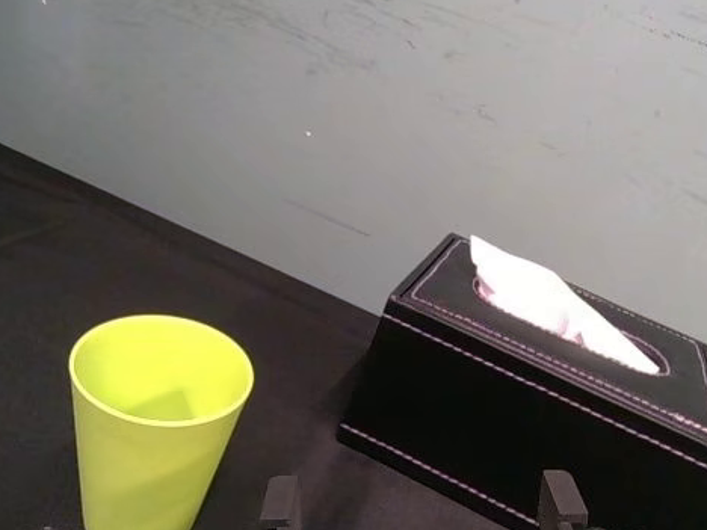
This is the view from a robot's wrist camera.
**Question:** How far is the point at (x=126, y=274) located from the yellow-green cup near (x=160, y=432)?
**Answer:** 0.248m

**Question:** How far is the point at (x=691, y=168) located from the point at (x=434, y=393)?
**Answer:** 0.436m

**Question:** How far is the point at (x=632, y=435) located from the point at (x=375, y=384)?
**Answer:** 0.125m

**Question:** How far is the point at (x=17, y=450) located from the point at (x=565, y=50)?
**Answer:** 0.565m

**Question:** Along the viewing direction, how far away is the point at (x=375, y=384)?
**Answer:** 0.305m

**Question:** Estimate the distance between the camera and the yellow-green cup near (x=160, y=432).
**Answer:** 0.191m

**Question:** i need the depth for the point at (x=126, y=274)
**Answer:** 0.415m

